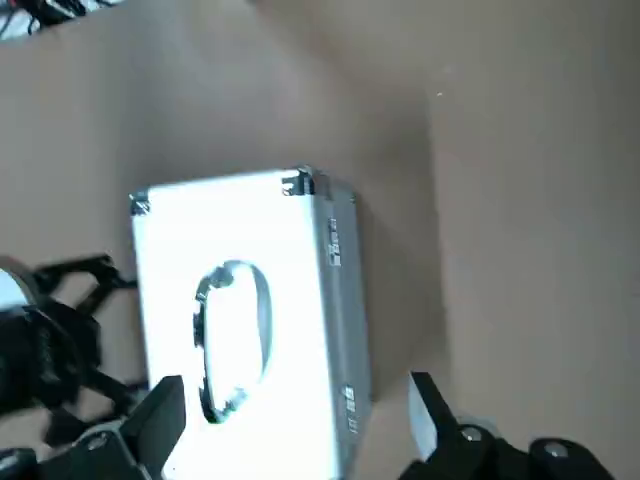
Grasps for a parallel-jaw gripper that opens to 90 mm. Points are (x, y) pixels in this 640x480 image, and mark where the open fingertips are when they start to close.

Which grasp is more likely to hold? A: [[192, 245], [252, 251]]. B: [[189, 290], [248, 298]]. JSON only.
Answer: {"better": "B", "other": "misses"}

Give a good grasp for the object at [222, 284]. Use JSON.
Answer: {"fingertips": [[190, 382], [249, 305]]}

